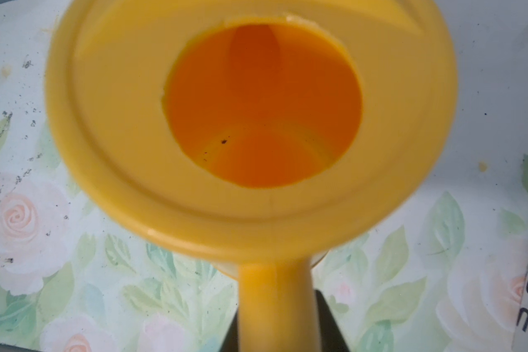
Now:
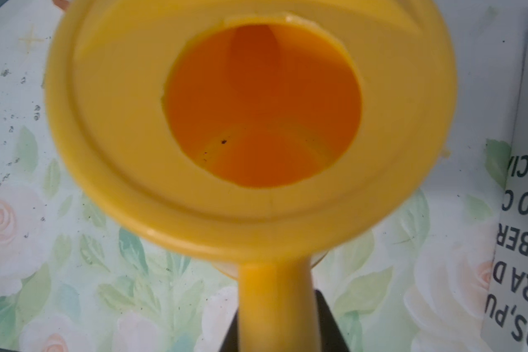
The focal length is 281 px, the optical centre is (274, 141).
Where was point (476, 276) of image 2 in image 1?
[508, 290]
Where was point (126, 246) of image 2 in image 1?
[153, 248]
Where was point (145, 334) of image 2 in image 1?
[172, 337]
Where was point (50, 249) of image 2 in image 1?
[74, 248]
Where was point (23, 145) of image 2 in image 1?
[46, 141]
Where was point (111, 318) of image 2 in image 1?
[136, 320]
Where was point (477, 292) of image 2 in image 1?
[509, 305]
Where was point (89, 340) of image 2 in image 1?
[113, 342]
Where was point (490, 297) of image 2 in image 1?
[522, 310]
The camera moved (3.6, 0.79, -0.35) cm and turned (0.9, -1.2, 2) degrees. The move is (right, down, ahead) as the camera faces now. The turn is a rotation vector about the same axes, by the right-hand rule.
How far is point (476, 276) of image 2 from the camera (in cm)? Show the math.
Same point in image 1: (508, 290)
Lens distortion: small, but non-square pixels can throw off triangulation
Depth by eye ≈ 21.7 cm
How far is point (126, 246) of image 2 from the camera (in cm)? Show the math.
Same point in image 1: (153, 248)
Lens distortion: small, but non-square pixels can throw off triangulation
Depth by eye ≈ 25.9 cm
